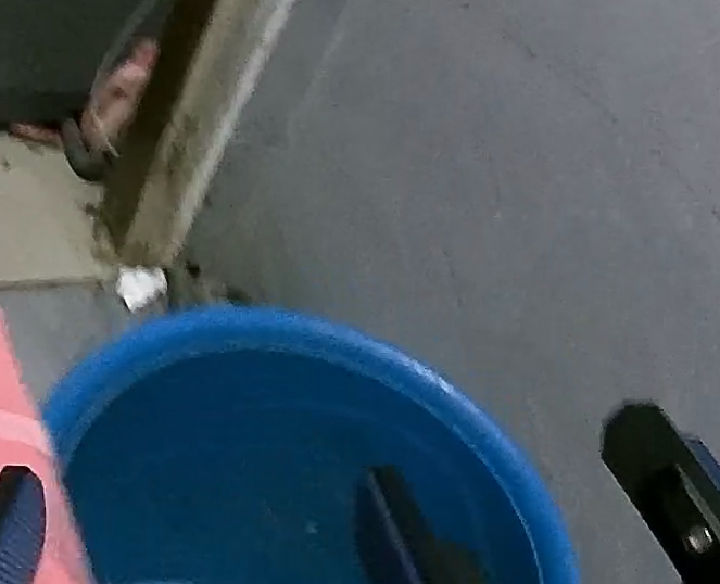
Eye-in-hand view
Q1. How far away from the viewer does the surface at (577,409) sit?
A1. 636mm

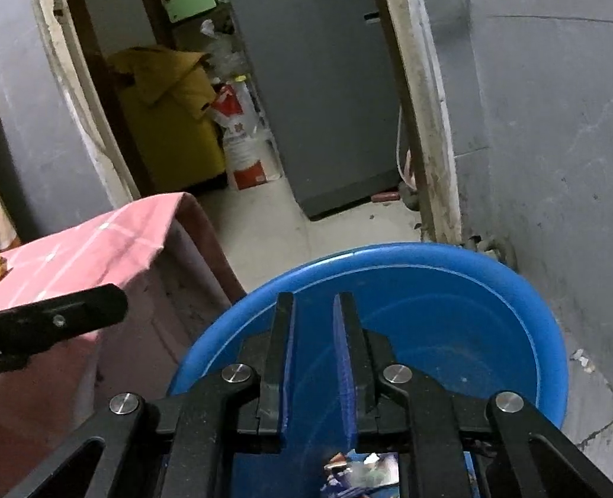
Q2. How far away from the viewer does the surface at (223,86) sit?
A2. 1508mm

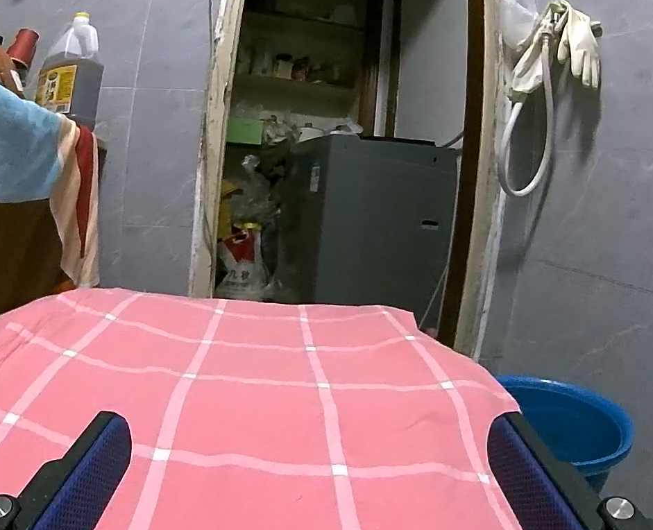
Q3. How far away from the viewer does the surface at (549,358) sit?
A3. 960mm

